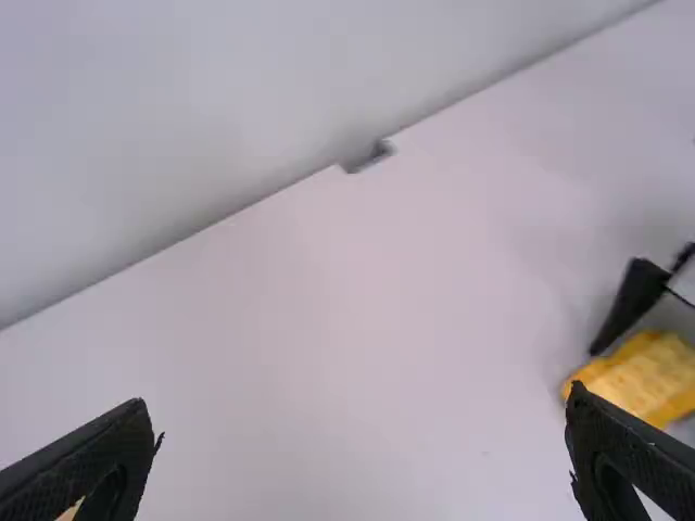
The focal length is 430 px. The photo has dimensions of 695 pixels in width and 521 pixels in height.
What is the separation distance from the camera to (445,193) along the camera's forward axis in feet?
1.492

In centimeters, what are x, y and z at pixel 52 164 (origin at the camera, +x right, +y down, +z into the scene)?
(-26.9, -8.9, 37.1)

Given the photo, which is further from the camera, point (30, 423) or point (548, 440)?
point (30, 423)

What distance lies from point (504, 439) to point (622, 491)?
243 mm

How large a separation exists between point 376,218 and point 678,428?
30.2 cm

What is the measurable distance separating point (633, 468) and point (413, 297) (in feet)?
1.018

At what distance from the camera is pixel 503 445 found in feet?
0.986

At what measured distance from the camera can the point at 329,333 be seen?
0.371m

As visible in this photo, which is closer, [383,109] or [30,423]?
[30,423]

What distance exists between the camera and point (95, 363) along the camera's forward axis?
1.255ft

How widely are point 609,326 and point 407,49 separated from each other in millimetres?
363

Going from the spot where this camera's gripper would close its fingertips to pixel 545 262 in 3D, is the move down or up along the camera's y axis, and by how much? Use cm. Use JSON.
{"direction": "up", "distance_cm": 3.7}

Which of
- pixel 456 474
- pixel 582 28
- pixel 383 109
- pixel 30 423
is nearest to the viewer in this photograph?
pixel 456 474

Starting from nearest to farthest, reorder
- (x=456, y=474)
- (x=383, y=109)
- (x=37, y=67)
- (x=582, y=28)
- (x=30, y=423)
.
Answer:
(x=456, y=474) < (x=37, y=67) < (x=30, y=423) < (x=383, y=109) < (x=582, y=28)

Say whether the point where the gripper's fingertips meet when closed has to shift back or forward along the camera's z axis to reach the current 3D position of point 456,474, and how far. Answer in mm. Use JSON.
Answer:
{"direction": "forward", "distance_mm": 198}

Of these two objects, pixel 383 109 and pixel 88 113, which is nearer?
pixel 88 113

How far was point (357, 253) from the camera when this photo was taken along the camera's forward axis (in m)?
0.420

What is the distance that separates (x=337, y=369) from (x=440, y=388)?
8.4 cm

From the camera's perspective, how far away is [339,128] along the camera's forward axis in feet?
1.664

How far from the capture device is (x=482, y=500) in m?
0.282

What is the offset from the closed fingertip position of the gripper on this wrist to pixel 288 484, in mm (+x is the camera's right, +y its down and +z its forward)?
(-50, 123, 208)

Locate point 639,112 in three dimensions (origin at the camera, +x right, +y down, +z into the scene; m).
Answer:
(0.332, -0.179, 0.493)

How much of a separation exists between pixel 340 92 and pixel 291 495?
39.9 centimetres

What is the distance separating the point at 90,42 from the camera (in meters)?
0.329

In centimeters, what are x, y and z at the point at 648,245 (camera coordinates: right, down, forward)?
(26.6, -1.7, 38.3)

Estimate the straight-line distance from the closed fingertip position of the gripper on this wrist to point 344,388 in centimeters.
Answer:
25.4

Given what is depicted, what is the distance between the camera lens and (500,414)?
314mm
